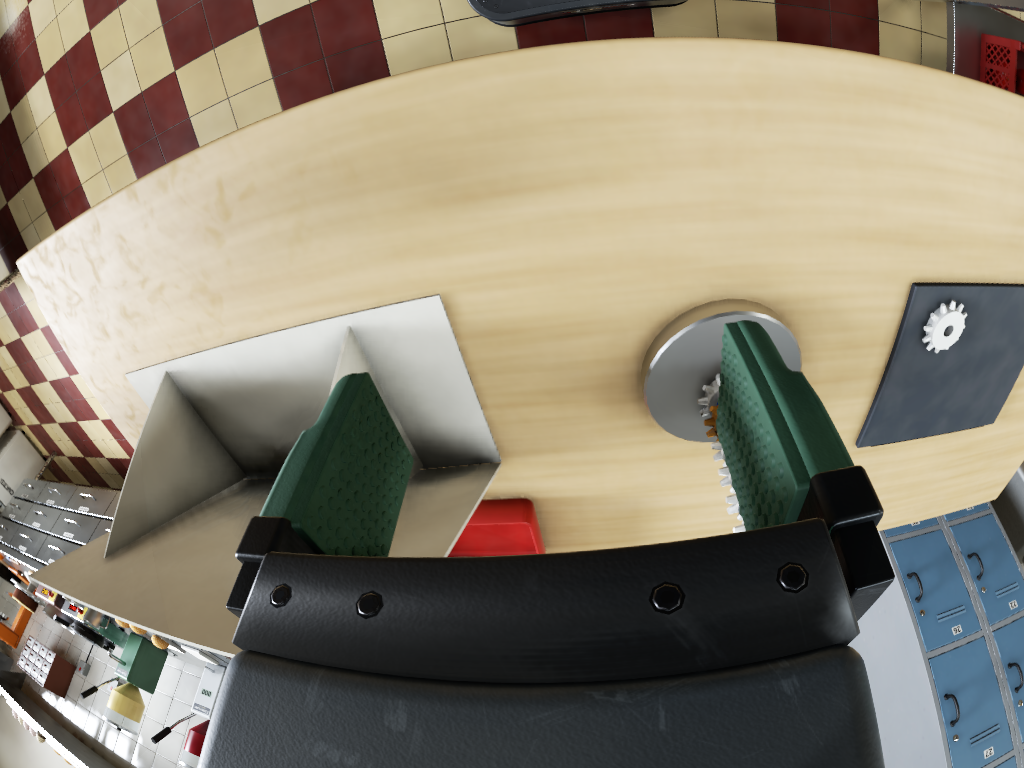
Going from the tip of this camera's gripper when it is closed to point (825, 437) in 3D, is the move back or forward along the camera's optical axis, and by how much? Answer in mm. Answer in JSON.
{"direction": "back", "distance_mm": 56}

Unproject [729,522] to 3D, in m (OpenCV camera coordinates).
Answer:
(0.265, 0.169, 0.520)

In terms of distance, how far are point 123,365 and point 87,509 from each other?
2.154m

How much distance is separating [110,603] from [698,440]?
0.506 metres

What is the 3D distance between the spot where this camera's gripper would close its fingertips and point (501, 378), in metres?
0.271

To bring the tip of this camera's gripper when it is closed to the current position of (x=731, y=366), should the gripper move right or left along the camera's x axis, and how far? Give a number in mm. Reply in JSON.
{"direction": "right", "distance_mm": 43}

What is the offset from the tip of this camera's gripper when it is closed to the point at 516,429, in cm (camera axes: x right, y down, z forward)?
(-0.6, 3.8, 30.8)

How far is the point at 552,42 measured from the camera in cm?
86.0

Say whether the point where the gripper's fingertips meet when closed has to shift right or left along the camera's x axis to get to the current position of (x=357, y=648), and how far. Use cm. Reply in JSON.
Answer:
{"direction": "left", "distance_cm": 3.3}

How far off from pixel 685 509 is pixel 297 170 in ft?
1.660

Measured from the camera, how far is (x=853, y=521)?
2.39 inches

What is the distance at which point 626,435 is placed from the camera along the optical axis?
43.4cm

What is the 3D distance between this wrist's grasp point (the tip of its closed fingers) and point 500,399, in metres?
0.286

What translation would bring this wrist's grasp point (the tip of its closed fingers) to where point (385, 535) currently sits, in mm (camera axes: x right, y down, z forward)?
(-45, 37, -8)

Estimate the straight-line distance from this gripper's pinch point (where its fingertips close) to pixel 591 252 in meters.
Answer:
0.218

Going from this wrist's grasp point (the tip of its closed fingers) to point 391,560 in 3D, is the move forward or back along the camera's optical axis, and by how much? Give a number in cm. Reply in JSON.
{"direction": "back", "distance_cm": 6.0}

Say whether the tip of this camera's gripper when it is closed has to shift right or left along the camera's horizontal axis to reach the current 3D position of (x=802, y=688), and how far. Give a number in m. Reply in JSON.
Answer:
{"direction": "right", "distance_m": 0.024}

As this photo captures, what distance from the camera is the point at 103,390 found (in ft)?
1.519

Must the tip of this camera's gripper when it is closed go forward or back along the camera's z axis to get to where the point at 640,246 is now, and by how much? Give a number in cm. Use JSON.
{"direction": "forward", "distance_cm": 18.3}

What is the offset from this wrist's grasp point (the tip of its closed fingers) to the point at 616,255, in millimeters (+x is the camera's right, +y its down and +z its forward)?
(63, -95, 190)
